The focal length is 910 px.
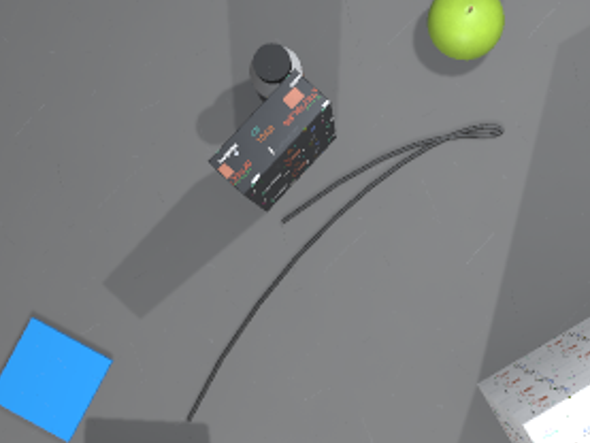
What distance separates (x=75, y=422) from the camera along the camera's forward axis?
81.7 cm

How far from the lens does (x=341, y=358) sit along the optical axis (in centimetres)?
81.1

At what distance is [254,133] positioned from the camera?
656 millimetres

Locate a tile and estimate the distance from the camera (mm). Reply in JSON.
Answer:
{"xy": [50, 380], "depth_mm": 821}

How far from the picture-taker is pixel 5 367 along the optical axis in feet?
2.71

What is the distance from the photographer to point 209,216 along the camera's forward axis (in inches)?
32.56
